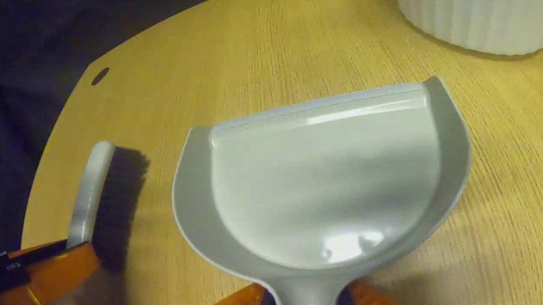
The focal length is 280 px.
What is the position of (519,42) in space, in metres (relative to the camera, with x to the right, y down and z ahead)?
(0.231, -0.129, 0.163)

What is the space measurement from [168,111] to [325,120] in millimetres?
209

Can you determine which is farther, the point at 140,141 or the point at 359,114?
the point at 140,141

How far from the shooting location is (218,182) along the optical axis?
0.714 feet

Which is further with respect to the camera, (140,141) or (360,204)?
(140,141)

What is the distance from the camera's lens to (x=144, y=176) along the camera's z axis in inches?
10.88

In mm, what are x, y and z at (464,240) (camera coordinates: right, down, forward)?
(123, 64, 136)

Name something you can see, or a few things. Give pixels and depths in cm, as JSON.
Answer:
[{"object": "grey plastic dustpan", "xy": [327, 194], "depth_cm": 17.9}]

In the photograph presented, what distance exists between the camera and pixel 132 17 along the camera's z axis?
54.2 cm

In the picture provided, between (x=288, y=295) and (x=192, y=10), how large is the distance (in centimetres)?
61.6

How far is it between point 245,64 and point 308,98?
11.3 centimetres

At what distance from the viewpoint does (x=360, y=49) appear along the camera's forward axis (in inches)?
10.40

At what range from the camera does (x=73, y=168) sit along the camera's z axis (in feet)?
1.17

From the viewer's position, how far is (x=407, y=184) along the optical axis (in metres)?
0.16

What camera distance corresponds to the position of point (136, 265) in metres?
0.22

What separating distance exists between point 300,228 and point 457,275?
110mm

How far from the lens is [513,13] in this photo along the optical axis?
0.14 meters

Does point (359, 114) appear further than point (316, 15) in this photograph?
No
